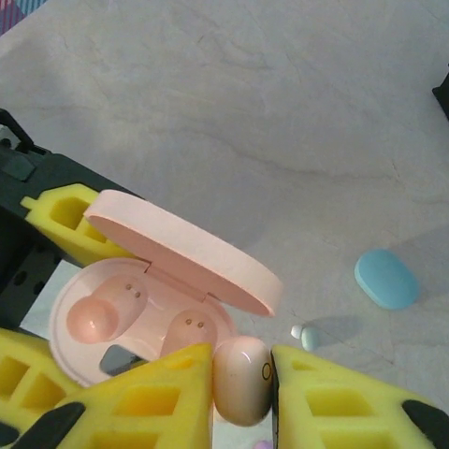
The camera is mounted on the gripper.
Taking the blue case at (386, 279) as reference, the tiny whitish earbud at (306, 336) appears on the left side in the photo.
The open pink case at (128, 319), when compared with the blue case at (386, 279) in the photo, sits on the left.
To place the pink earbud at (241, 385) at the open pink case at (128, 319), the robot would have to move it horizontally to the left in the image.
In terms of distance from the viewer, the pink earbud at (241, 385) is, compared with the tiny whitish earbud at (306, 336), closer.
